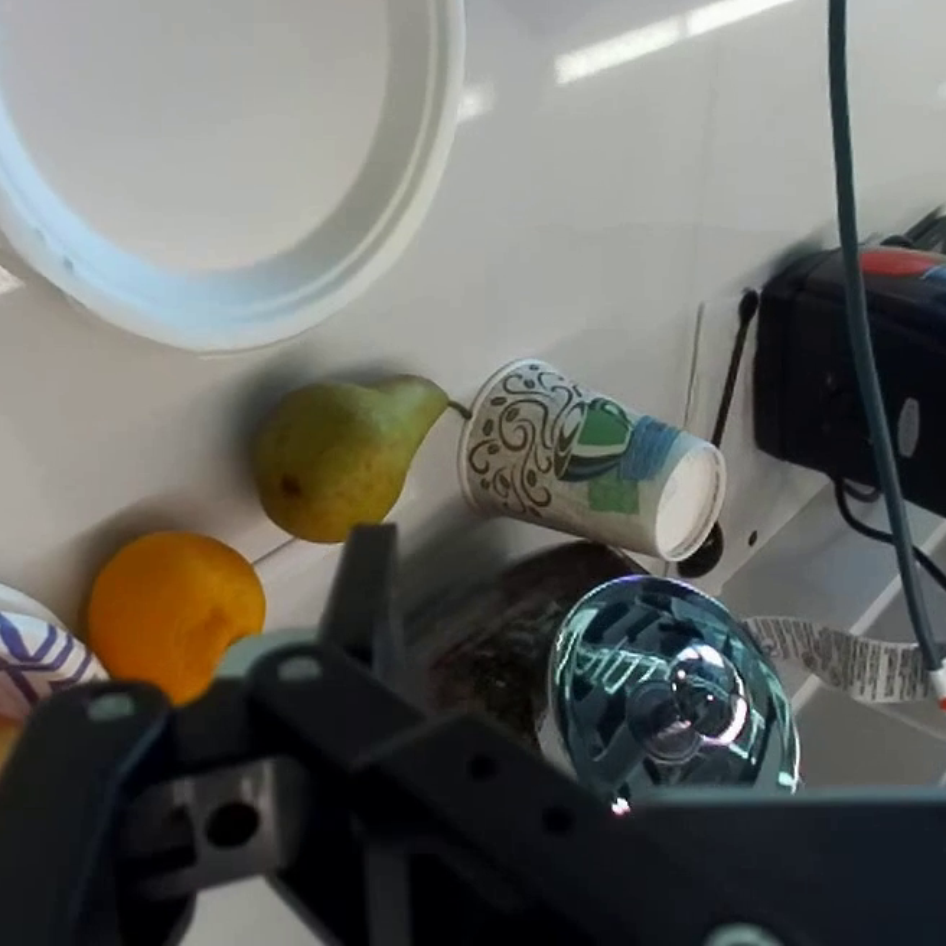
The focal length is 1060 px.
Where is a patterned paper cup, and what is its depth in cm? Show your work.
Position in the image: (583, 467)
Edges: (468, 425), (723, 493)
Span in the image = √((723 − 468)² + (493 − 425)²) = 264 px
Real span ≈ 13.3 cm
Depth = focal length × real span ÷ span in the image = 1060 × 13.3 ÷ 264 = 53.4 cm
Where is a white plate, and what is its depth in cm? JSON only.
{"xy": [186, 64], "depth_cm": 37.8}
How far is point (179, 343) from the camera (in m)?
0.392
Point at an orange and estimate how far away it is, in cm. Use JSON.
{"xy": [173, 602], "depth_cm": 38.6}
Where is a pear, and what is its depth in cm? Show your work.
Position in the image: (341, 436)
Edges: (290, 534), (370, 385)
Span in the image = √((370 − 290)² + (534 − 385)²) = 169 px
Real span ≈ 7.0 cm
Depth = focal length × real span ÷ span in the image = 1060 × 7.0 ÷ 169 = 43.9 cm
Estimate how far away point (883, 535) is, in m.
0.828
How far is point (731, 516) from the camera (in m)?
0.794
